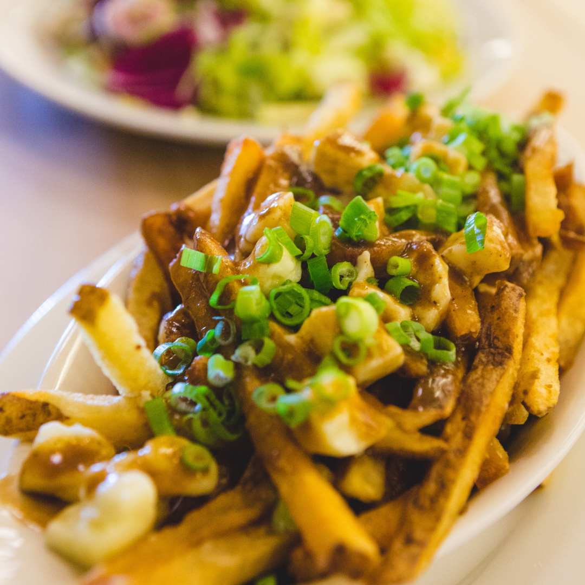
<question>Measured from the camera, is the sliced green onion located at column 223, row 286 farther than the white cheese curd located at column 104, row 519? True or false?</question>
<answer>True</answer>
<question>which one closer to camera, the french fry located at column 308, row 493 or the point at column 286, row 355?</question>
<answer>The french fry located at column 308, row 493</answer>
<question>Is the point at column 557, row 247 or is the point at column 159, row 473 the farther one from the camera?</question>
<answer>The point at column 557, row 247</answer>
